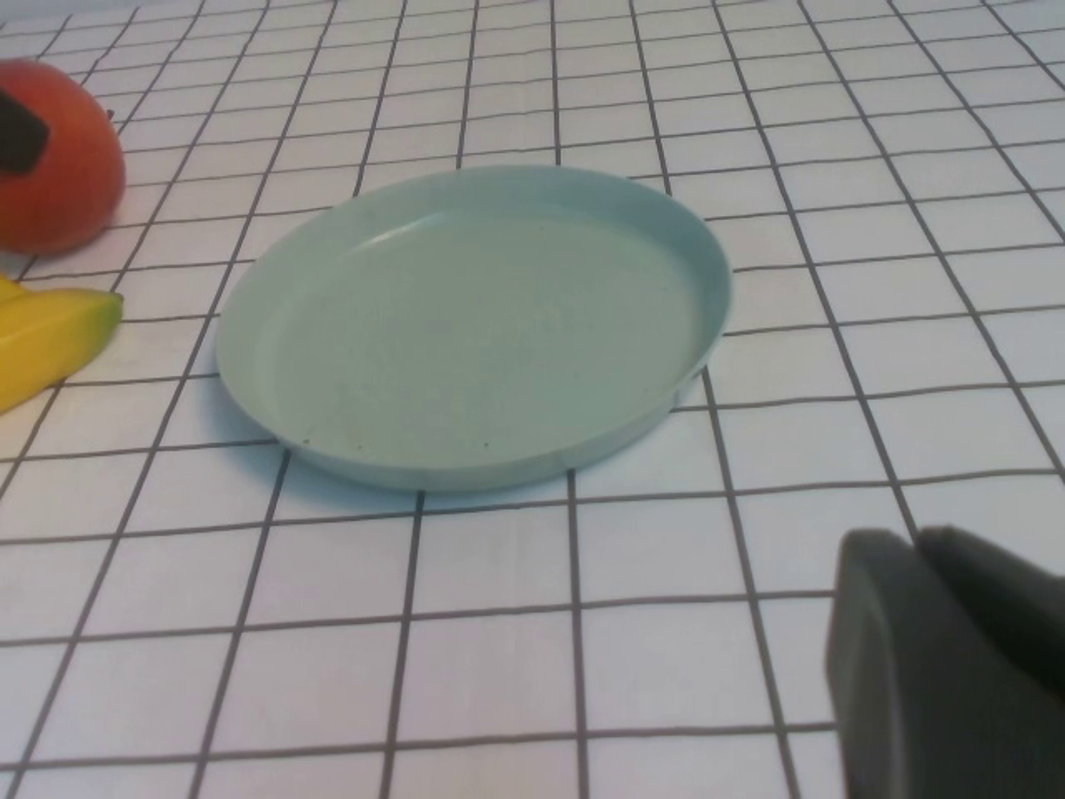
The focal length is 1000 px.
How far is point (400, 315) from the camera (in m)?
0.39
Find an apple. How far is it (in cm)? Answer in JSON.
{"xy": [59, 158], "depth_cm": 42.8}
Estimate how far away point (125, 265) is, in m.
0.45
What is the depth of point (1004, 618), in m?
0.09
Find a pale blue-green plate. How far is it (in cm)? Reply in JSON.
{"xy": [473, 325], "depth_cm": 38.0}
